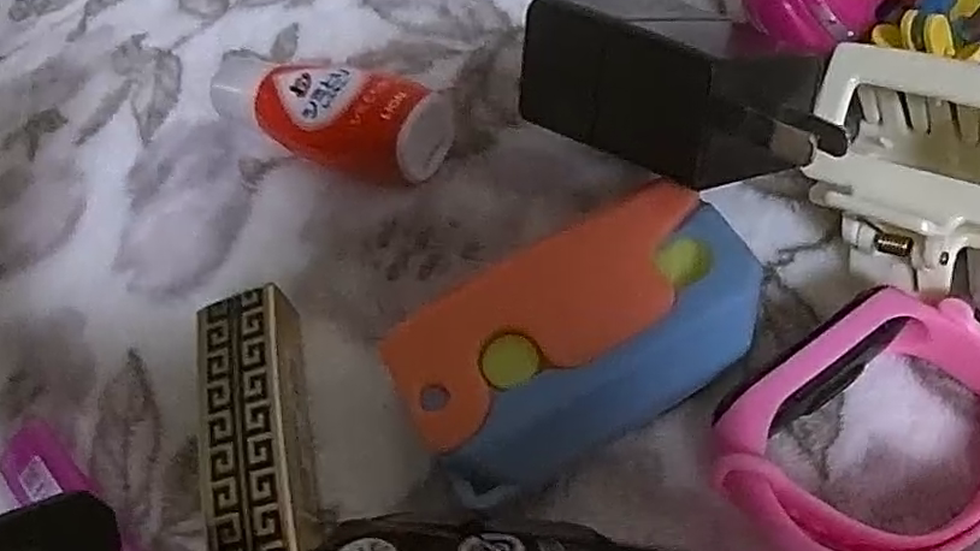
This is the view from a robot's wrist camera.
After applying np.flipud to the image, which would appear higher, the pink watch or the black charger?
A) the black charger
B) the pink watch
B
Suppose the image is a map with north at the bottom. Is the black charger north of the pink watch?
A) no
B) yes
A
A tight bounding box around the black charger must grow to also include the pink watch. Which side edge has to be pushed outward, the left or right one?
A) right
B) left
A
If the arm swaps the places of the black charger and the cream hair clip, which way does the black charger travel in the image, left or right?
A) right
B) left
A
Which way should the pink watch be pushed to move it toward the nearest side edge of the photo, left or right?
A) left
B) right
B
